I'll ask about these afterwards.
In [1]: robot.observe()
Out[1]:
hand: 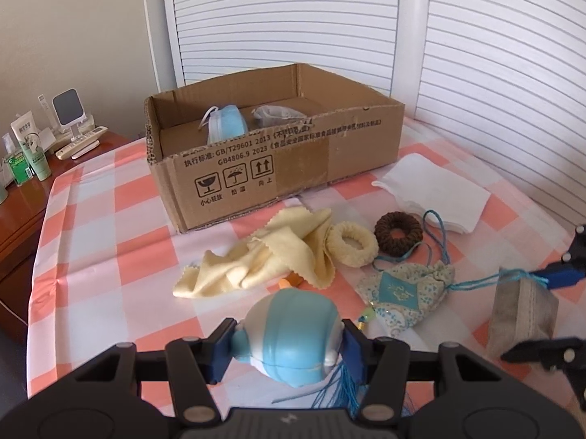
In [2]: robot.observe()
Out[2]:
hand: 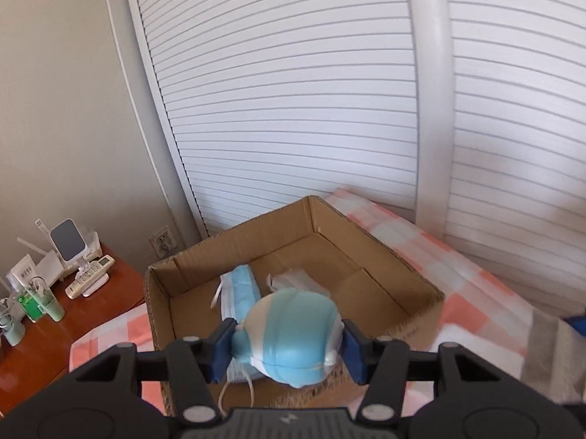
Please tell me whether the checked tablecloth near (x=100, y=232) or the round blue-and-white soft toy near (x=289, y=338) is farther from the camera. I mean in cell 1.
The checked tablecloth.

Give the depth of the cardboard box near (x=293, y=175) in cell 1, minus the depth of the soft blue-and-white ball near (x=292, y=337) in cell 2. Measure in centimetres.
15.3 cm.

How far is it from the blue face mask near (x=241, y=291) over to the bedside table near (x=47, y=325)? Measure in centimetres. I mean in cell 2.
50.1 cm.

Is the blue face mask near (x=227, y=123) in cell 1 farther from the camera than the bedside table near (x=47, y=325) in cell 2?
No.

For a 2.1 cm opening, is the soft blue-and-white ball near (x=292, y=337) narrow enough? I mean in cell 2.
No.

